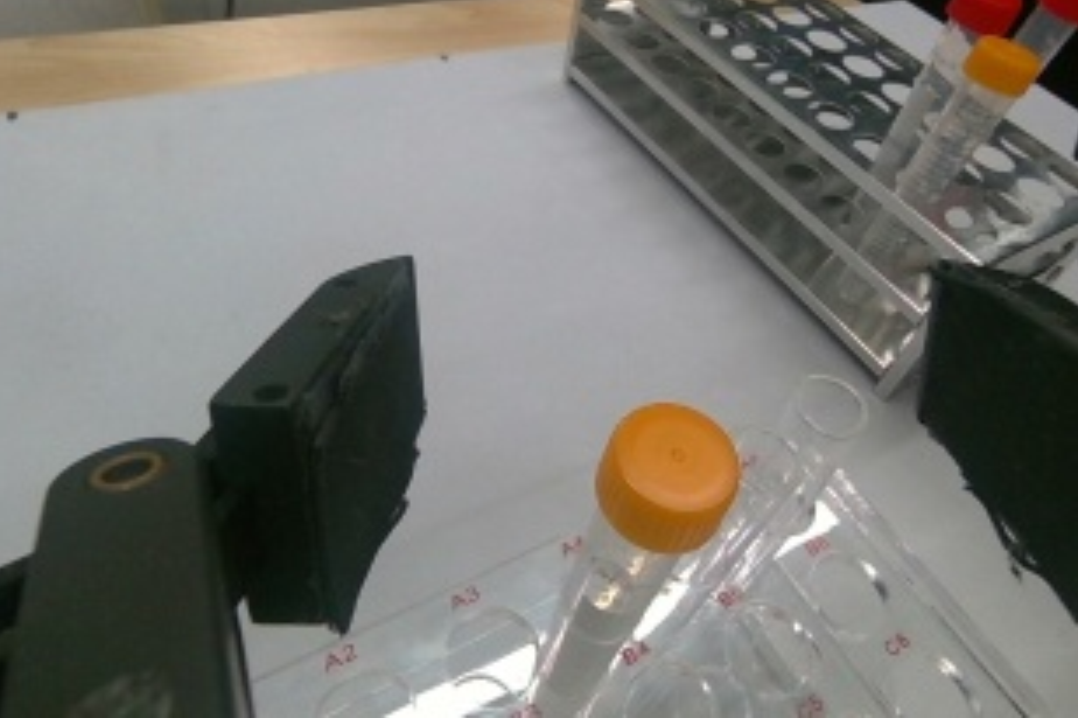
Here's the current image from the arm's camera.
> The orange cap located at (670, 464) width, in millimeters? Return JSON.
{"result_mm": 19}
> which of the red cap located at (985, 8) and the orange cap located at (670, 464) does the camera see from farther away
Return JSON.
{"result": "red cap"}
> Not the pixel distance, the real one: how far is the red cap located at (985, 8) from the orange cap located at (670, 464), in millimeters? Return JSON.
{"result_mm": 215}
